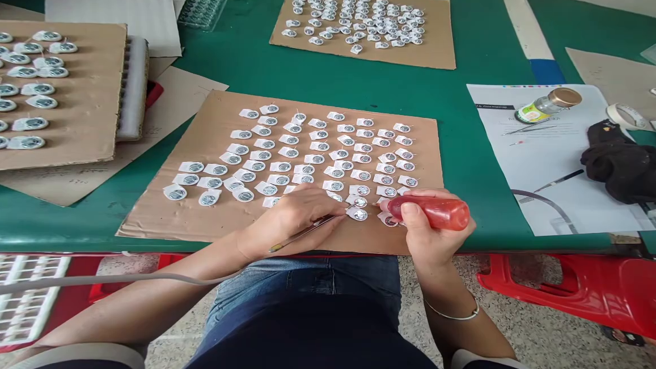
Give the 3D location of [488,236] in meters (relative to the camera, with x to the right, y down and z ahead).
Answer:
(0.245, 0.105, 0.256)

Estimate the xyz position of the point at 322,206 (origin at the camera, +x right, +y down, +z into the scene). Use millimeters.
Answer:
(-5, 28, 176)

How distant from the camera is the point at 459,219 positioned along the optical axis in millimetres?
147

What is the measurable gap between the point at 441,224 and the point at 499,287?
49.12 inches

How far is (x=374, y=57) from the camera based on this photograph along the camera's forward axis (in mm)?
365

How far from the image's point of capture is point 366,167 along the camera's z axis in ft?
0.90

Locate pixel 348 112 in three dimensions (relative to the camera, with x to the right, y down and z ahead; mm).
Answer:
(39, -176, 313)

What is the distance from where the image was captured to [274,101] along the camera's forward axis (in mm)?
311

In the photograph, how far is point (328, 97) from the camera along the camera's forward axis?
33.7 centimetres

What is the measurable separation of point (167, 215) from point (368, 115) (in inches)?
14.24

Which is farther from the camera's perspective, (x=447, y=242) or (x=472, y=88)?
(x=472, y=88)

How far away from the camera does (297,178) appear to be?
0.26 metres

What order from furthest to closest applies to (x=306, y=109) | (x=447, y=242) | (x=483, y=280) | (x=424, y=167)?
1. (x=483, y=280)
2. (x=306, y=109)
3. (x=424, y=167)
4. (x=447, y=242)

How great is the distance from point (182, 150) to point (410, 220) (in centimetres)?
33.3

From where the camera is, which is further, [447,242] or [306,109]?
[306,109]

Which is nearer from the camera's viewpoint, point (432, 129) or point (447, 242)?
point (447, 242)

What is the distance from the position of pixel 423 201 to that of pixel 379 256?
31.0 cm

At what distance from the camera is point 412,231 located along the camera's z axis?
167 millimetres

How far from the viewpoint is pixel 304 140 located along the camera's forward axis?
0.29m

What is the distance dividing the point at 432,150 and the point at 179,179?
394 millimetres

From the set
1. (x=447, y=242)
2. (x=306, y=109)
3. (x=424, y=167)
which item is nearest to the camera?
(x=447, y=242)

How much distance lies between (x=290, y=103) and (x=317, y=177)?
192mm

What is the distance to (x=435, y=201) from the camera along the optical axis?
0.523 feet
